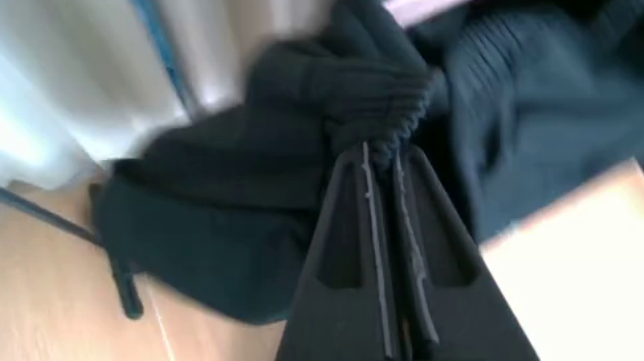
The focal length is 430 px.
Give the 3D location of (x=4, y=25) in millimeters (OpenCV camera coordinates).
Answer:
(-487, -239, 686)

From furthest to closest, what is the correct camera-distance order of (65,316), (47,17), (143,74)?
(65,316)
(143,74)
(47,17)

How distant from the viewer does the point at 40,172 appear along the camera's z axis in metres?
1.122

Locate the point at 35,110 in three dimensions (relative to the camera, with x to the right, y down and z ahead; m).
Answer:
(-0.567, -0.140, 0.883)

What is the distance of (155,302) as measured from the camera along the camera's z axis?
1.222 metres

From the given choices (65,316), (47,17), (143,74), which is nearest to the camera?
(47,17)

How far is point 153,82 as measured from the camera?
3.085 ft

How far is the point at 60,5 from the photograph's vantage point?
2.291 feet

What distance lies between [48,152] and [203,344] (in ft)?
2.049

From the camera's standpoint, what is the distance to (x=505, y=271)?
50.22 inches

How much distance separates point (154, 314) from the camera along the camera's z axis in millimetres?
1211

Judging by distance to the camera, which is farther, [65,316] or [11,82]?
[65,316]

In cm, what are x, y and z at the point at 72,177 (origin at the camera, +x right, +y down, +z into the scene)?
(-68.2, -0.8, 121.8)

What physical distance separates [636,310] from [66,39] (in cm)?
161.9

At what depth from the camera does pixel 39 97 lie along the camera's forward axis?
0.838 meters

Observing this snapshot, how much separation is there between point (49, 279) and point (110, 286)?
16.5cm

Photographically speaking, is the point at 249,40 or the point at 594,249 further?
the point at 594,249

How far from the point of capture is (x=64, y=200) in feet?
4.159

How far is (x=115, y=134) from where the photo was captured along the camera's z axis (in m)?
1.069

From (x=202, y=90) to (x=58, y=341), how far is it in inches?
30.37

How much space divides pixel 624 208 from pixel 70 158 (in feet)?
5.482

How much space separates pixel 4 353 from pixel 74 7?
0.950 m

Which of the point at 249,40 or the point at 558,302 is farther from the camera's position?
the point at 558,302
